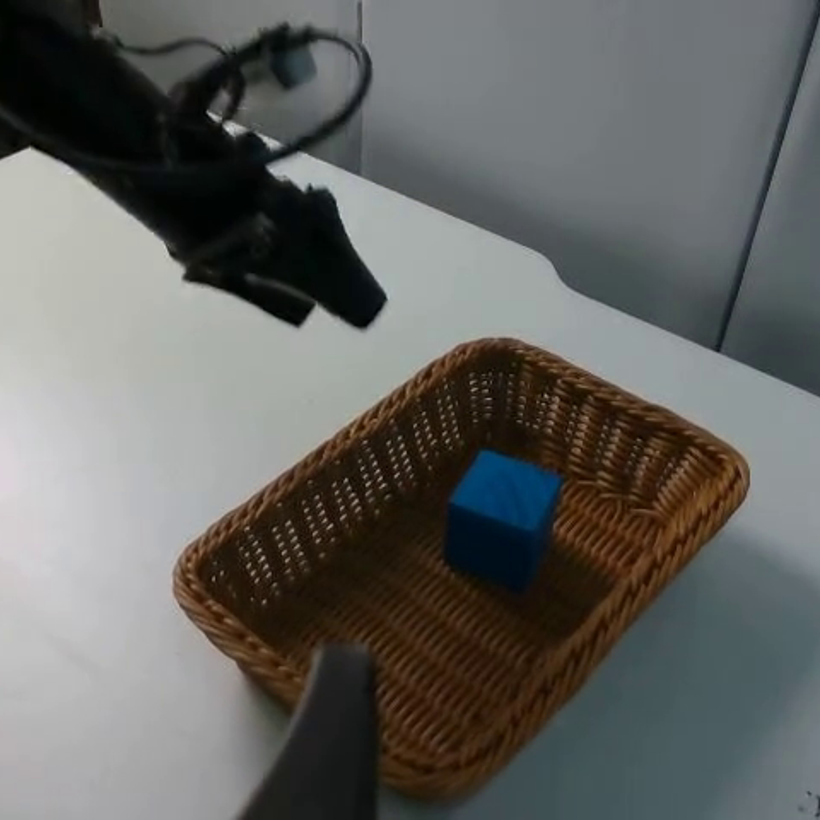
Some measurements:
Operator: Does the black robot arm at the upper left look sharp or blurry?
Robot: Somewhat blurry.
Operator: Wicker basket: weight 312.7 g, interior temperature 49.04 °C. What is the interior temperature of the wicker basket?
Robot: 49.04 °C
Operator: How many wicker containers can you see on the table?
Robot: There is one wicker container.
Operator: Compute the depth of the blue cube at pixel column 501, row 515 in camera coordinates.
Robot: Roughly 22.4 inches
Operator: Depth reading at the whole basket at pixel column 369, row 615?
Robot: Roughly 23.1 inches
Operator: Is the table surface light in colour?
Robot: Yes, it is.
Operator: How wide does the hand have to open to take the blue cube at pixel column 501, row 515?
Robot: Roughly 2.3 inches
